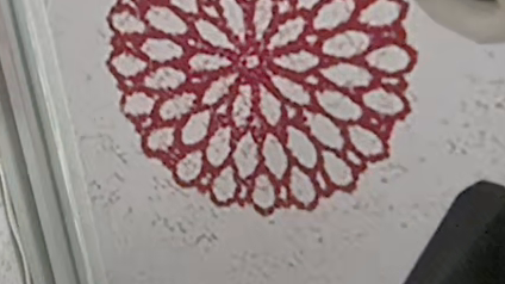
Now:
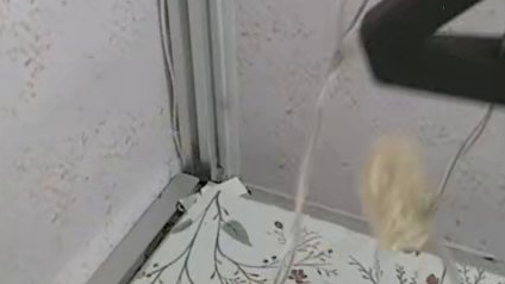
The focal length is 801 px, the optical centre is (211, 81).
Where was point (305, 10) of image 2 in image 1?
[179, 269]
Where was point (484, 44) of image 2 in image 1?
moved
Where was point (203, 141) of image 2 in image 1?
out of view
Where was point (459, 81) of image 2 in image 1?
moved
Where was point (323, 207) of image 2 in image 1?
out of view
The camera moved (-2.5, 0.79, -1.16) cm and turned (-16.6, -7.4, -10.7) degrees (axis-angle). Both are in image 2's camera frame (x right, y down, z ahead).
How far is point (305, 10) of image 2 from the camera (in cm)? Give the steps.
Match in image 1: (179, 269)
Lens distortion: small, but non-square pixels can throw off triangulation
Depth ≈ 62.8 cm
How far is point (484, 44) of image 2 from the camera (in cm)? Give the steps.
Match in image 1: it moved, so can't triangulate
Depth ≈ 17.9 cm
